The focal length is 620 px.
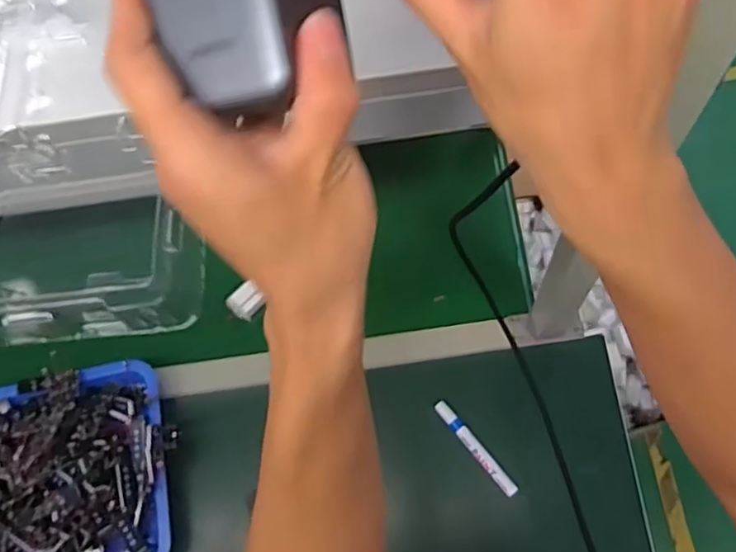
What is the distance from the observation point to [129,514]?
2.570 feet

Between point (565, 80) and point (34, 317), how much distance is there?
10.06 inches

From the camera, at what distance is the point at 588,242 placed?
0.244 m

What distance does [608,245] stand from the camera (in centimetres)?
24.0

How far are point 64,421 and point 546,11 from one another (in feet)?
2.561

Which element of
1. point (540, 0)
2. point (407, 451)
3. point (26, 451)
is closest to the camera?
point (540, 0)

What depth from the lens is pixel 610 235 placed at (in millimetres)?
238

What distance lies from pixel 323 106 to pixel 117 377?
2.359 ft

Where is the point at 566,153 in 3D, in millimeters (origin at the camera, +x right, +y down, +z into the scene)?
(73, -45, 221)

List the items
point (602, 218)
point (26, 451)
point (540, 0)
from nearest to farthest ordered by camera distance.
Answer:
point (540, 0), point (602, 218), point (26, 451)

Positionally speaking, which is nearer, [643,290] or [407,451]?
[643,290]

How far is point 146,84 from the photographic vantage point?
0.728ft

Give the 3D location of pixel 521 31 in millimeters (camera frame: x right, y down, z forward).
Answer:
(51, -81, 204)

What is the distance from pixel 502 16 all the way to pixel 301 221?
0.099 m

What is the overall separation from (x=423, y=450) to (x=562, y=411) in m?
0.346

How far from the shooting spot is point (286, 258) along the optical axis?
240mm

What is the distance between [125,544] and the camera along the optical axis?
776mm

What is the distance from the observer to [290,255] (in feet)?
0.785

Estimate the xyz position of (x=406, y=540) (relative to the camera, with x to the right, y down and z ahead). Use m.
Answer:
(0.069, 0.457, 1.059)

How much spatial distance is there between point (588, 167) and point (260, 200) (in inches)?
4.72

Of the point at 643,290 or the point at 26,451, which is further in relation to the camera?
the point at 26,451

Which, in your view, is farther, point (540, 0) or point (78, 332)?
point (78, 332)

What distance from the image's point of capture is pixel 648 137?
0.727ft
